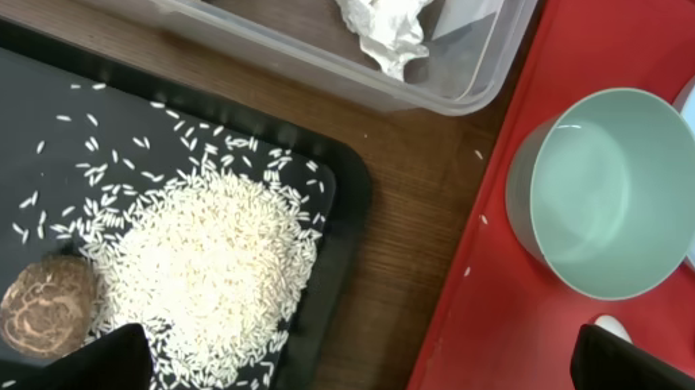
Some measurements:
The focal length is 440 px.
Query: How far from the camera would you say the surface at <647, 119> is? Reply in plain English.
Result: The depth at the surface at <647, 119> is 253 millimeters.
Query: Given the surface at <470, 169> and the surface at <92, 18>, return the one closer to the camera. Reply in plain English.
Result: Of the two, the surface at <470, 169> and the surface at <92, 18>, the one nearest the camera is the surface at <92, 18>.
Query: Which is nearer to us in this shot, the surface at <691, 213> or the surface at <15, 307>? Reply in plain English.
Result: Between the surface at <691, 213> and the surface at <15, 307>, the one that comes first in depth is the surface at <15, 307>.
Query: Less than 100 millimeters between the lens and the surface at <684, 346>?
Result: No.
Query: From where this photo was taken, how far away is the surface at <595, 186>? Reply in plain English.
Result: The range from the camera to the surface at <595, 186> is 285 millimeters.
